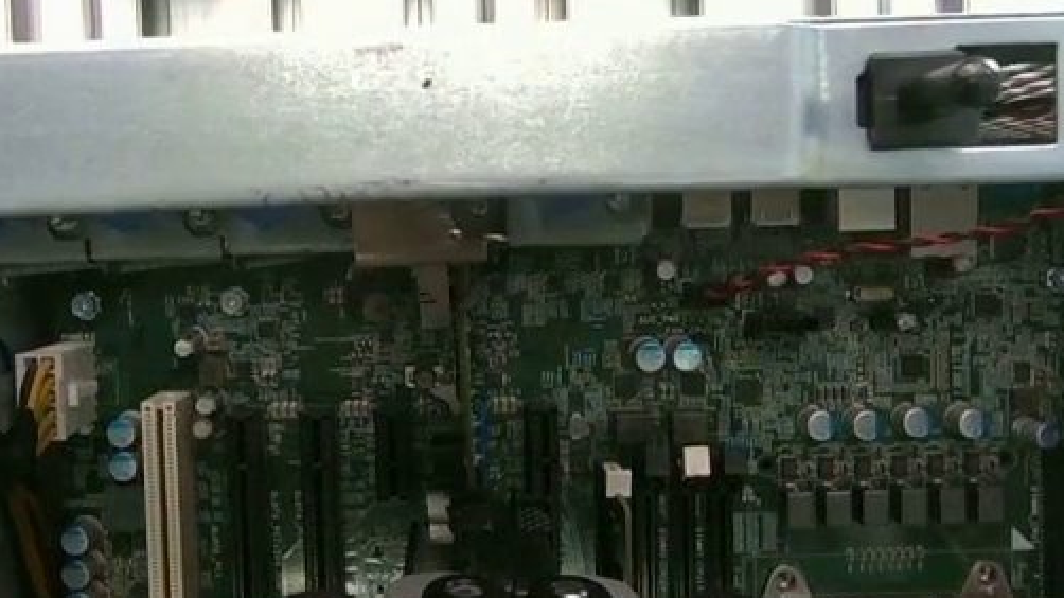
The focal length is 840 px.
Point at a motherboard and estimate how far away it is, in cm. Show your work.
Pixel: (823, 433)
Edge pixels: (63, 467), (1061, 448)
Span in the image = sqrt((1061 - 63)^2 + (467 - 448)^2) = 998 px
Actual span: about 27.7 cm
Distance = focal length * actual span / span in the image = 840 * 27.7 / 998 = 23.3 cm
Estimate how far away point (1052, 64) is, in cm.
8.1
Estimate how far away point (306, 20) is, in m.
0.249
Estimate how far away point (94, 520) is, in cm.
23.2
